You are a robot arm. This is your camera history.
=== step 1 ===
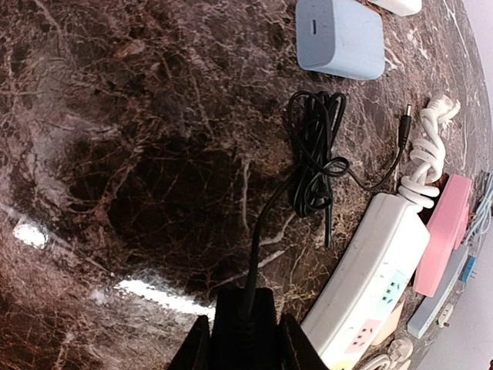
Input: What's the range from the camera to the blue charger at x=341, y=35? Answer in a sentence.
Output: In camera coordinates, the blue charger at x=341, y=35 has a depth of 9.9 cm.
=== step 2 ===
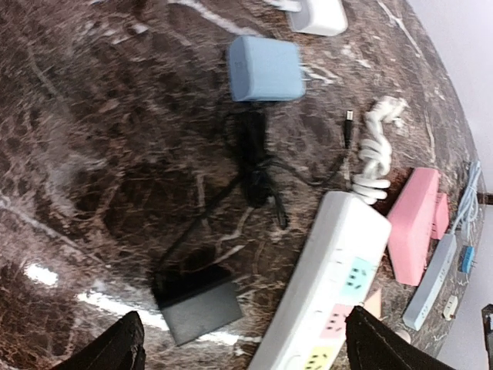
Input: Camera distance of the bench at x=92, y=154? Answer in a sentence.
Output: The bench at x=92, y=154 sits 13.4 cm from the camera.
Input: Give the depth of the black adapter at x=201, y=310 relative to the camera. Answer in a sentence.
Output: Seen from the camera, the black adapter at x=201, y=310 lies at a depth of 14.3 cm.
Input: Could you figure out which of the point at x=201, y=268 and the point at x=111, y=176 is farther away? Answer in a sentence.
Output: As for the point at x=201, y=268 and the point at x=111, y=176, the farther away is the point at x=201, y=268.
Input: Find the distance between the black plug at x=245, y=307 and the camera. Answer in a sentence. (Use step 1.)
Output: The camera depth at the black plug at x=245, y=307 is 9.7 cm.
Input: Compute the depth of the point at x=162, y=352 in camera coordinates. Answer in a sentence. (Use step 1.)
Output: Relative to the camera, the point at x=162, y=352 sits at a depth of 12.4 cm.
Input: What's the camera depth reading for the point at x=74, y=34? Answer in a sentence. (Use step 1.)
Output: Relative to the camera, the point at x=74, y=34 sits at a depth of 7.6 cm.
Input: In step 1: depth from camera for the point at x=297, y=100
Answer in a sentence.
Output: The camera is separated from the point at x=297, y=100 by 12.9 cm.
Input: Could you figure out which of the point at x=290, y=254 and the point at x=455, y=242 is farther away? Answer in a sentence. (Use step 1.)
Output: In terms of distance to the camera, between the point at x=290, y=254 and the point at x=455, y=242 the larger belongs to the point at x=455, y=242.
